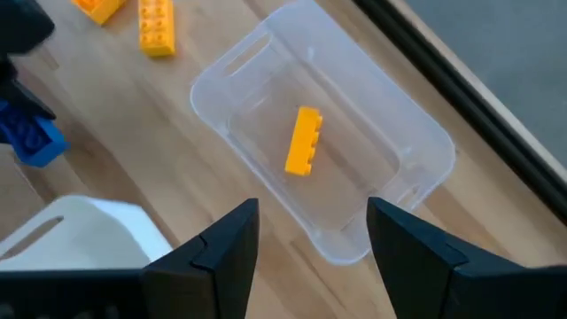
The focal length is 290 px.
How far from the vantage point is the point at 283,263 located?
0.30m

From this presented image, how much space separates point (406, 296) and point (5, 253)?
1.018ft

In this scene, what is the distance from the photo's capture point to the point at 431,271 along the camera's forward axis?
0.217 ft

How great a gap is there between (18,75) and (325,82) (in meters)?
0.35

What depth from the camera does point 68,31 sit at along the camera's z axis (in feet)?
1.08

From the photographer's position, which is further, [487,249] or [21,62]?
[21,62]

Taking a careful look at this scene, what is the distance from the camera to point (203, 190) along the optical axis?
0.30 meters

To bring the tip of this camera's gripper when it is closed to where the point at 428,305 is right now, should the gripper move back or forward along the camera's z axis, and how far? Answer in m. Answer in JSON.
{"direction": "back", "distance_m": 0.041}

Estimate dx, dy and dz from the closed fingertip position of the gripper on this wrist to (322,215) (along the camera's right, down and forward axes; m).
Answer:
(0.026, 0.039, 0.193)

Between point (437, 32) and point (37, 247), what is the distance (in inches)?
18.22

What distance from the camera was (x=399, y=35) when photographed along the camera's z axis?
31.9 centimetres

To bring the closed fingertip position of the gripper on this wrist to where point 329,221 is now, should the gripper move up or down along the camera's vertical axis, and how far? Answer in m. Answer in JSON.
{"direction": "down", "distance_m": 0.045}

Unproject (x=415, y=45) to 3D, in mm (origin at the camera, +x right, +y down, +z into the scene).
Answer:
(142, -127, 316)

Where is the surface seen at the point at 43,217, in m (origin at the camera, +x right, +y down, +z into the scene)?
(-0.195, 0.046, 0.228)

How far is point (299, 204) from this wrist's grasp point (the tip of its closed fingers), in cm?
19.6

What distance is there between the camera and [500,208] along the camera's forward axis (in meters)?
0.30

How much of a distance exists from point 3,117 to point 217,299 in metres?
0.34

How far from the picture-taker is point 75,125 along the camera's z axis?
31.4cm

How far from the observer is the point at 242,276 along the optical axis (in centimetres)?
8.0

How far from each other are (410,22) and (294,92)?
0.513 feet

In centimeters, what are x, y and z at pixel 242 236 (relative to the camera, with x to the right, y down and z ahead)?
(-1.2, 2.1, 8.0)

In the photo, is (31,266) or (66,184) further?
(66,184)

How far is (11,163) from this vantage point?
309mm

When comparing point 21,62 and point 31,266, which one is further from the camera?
point 21,62

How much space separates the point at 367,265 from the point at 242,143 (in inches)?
7.19
